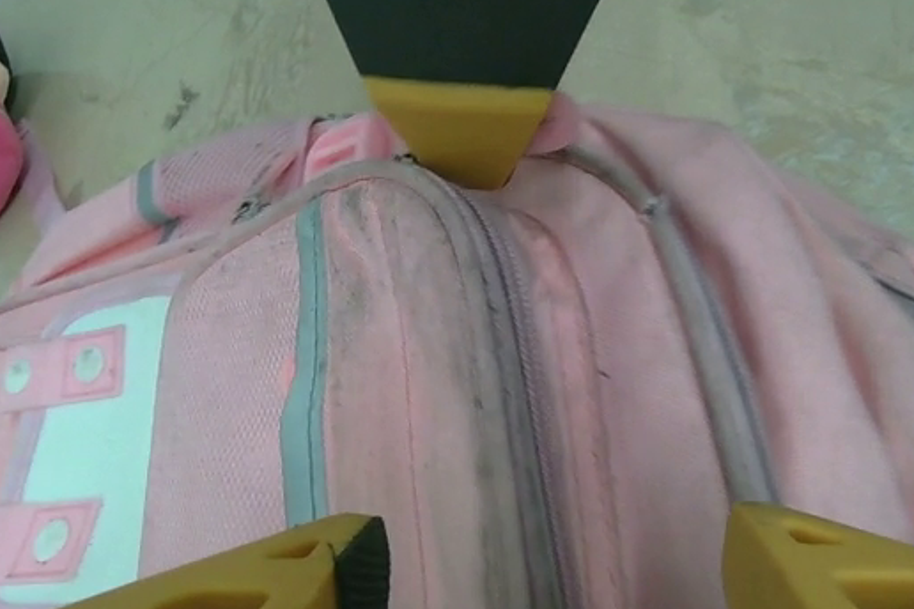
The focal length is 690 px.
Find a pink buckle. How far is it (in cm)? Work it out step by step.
Pixel: (34, 544)
Endpoints: (38, 504), (43, 582)
Apparent span = sqrt((43 - 38)^2 + (582 - 504)^2) = 78 px
Real span: about 2.4 cm
Distance = focal length * real span / apparent span = 690 * 2.4 / 78 = 21.2 cm
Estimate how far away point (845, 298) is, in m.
0.147
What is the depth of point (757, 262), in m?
0.147
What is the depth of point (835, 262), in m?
0.150
